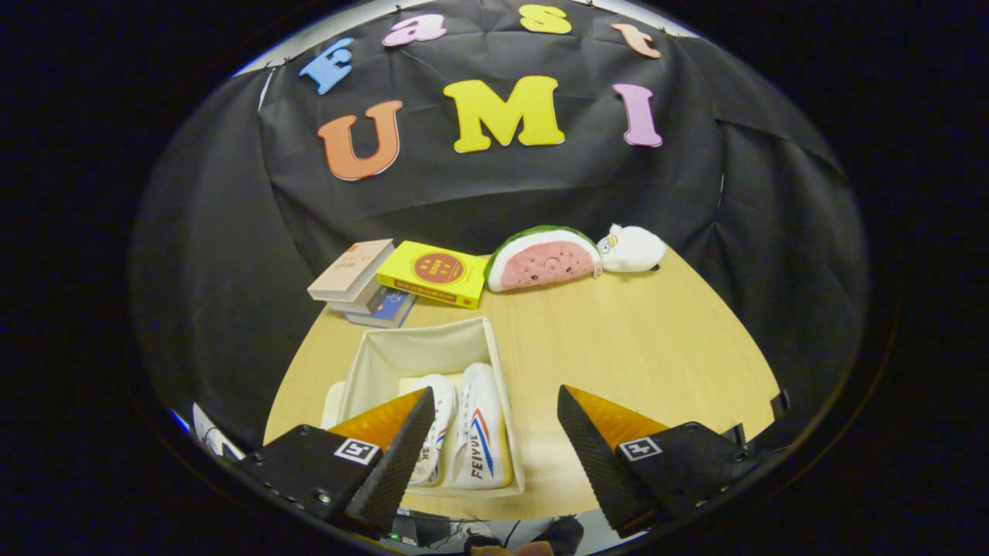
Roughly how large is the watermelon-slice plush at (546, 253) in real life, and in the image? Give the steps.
Actual size ≈ 27.9 cm
Endpoints: (487, 263), (596, 246)
Apparent size = sqrt((596 - 487)^2 + (263 - 246)^2) = 110 px
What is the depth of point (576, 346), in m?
0.454
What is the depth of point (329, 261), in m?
0.845
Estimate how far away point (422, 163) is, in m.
0.689
